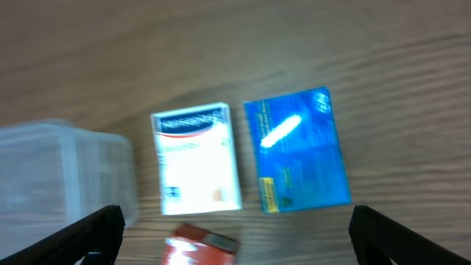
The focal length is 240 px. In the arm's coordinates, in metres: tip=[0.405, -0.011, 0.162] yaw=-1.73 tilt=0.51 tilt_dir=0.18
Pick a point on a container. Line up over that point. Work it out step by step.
Container: pixel (68, 168)
Going straight down, the gripper lands at: (260, 174)
Error right in the image ≈ -0.162 m
Error up in the image ≈ 0.006 m
Image right, in the arm's axes = (cos(yaw), sin(yaw)) = (cos(-1.73), sin(-1.73)) = (-0.159, -0.987)
Image up, in the arm's axes = (-sin(yaw), cos(yaw)) = (0.987, -0.159)
Move = error right × image right + error up × image up = -0.162 × (-0.159, -0.987) + 0.006 × (0.987, -0.159) = (0.032, 0.159) m
Target = tip + move = (0.405, -0.011) + (0.032, 0.159) = (0.437, 0.148) m
Distance to move = √(0.032² + 0.159²) = 0.162 m
Already lined up (within 0.02 m)? 0.162 ≥ 0.02, so no
